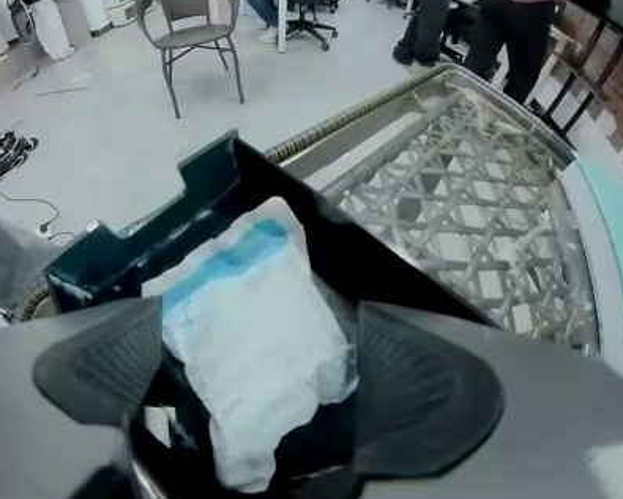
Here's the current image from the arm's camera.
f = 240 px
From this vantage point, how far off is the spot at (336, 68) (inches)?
About 56 in
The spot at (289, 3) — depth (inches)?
About 50 in
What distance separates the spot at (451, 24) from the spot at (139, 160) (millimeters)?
About 2531 mm
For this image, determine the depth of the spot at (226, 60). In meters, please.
About 1.28 m
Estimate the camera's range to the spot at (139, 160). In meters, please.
About 0.90 m
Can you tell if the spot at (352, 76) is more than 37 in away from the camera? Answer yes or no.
Yes
